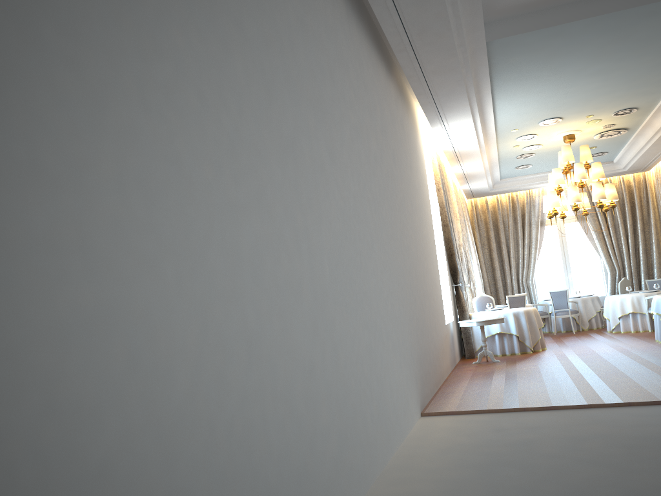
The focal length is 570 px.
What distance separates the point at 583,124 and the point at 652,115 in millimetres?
1238

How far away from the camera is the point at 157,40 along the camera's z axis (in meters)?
2.14

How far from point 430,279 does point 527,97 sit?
3513mm

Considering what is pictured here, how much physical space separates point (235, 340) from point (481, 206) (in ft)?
51.9

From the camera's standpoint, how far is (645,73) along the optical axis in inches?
349

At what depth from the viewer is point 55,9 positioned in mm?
1636

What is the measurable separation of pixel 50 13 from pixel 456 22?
5287 mm

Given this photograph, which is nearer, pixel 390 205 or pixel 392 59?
pixel 390 205

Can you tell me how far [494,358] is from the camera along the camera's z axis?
10.1m

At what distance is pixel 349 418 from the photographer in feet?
12.4

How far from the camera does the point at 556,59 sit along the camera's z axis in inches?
312

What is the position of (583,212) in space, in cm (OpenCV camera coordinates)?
(543, -77, 1227)

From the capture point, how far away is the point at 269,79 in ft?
10.5

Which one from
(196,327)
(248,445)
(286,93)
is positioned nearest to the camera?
(196,327)

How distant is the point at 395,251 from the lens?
6145mm

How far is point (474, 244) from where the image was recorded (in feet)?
51.3

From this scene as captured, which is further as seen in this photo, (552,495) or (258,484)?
(552,495)

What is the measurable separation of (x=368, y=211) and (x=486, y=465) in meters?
2.29

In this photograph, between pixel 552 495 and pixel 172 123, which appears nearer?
pixel 172 123

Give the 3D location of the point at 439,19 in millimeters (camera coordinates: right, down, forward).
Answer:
(1124, -2351, 5882)

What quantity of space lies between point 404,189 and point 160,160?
5.51 meters

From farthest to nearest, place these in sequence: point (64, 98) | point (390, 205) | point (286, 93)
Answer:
point (390, 205) → point (286, 93) → point (64, 98)

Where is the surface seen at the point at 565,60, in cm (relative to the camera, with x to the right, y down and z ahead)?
(328, -262, 800)
